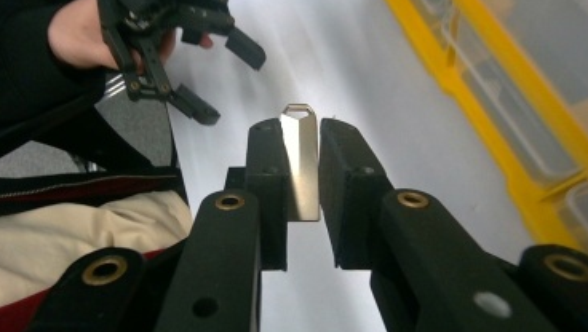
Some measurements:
Ranking point (101, 216) and point (275, 128) by distance from the camera, which comes out farther?
Point (101, 216), by depth.
I want to know how far point (119, 29) is from the camera. Answer in cm.
It's 26.1 centimetres away.
Which one is deeper in the image, point (397, 5) or point (296, 112)?
That would be point (397, 5).
What's the straight distance from point (374, 67) over to point (119, 29) (cm)?
It's about 22.9 centimetres.
Point (275, 128) to point (296, 112), how far (cm)?
It comes to 0.8 centimetres.
Work out how far point (13, 125) is from the camera's viewpoint. Answer in cm.
It's about 35.9 centimetres away.
What's the length of the vector from point (13, 125) to point (397, 5) (cm)?
Estimated: 41.5 centimetres.
please estimate depth for point (374, 67)
Answer in cm.
33.9 centimetres.
